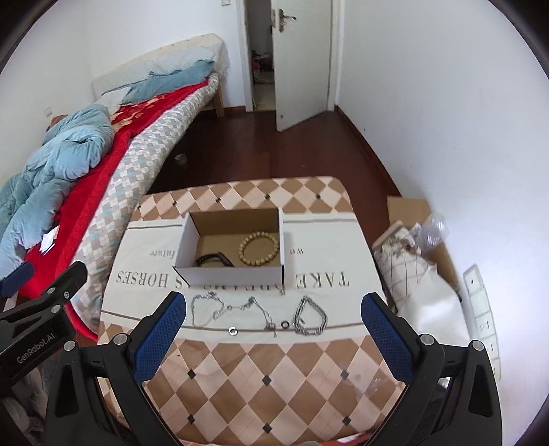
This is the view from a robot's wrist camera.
[INFO] larger camera distance the open white cardboard box located at (233, 271) or pixel (341, 116): Pixel (341, 116).
[INFO] pixel (398, 171) camera distance: 1.024m.
[INFO] depth difference (pixel (311, 99) farther than pixel (316, 244)): 1.258m.
[INFO] pixel (296, 104) distance from viewpoint: 1.577m.
[INFO] pixel (366, 282) depth value: 0.361m.
[INFO] real distance pixel (296, 104) to pixel (311, 99): 0.236m.
